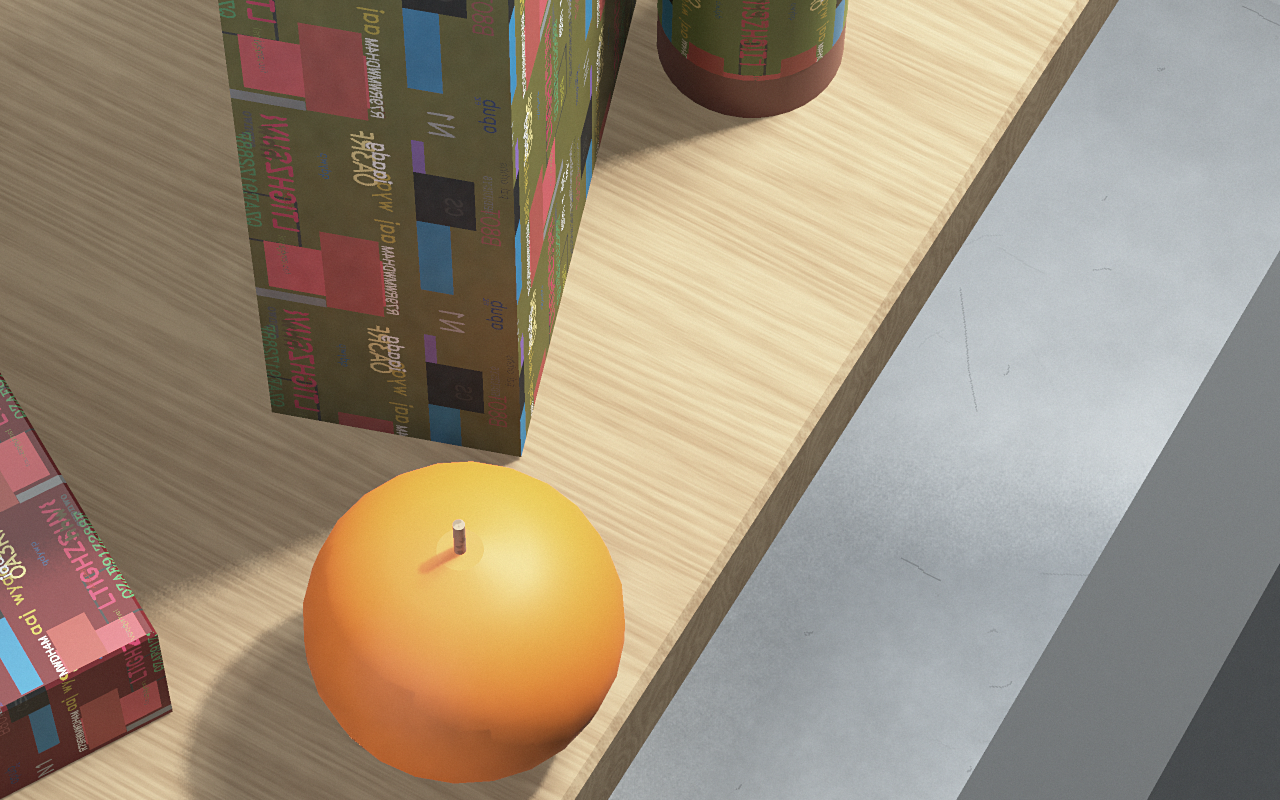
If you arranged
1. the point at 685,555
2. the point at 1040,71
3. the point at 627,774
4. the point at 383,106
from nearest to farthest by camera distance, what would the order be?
the point at 383,106 → the point at 685,555 → the point at 1040,71 → the point at 627,774

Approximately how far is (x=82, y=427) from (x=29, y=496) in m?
0.05

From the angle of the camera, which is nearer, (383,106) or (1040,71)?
(383,106)

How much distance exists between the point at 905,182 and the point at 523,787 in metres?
0.18

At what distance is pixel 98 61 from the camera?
94.7 cm

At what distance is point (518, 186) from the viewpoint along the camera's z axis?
808 mm

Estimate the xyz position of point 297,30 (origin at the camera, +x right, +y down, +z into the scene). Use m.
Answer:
(-0.066, -0.071, 0.770)

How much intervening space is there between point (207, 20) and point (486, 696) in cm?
22.2

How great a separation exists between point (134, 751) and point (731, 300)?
172 millimetres

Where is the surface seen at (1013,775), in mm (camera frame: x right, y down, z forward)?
(45, 46, 489)

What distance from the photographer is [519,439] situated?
88.5 cm

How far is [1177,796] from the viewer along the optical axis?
520 millimetres

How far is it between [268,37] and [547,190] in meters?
0.10

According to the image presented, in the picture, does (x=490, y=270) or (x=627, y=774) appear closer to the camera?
(x=490, y=270)

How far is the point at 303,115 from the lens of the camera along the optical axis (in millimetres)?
794

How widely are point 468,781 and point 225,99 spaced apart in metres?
0.20

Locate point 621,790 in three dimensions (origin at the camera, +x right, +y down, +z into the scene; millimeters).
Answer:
(-7, 147, 1518)

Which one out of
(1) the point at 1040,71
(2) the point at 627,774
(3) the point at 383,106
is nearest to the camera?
(3) the point at 383,106

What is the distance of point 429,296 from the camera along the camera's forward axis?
2.762 feet

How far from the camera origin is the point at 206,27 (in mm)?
952

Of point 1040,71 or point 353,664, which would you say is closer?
point 353,664

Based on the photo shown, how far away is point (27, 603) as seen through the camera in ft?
2.72

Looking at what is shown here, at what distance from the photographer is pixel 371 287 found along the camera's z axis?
84.3cm
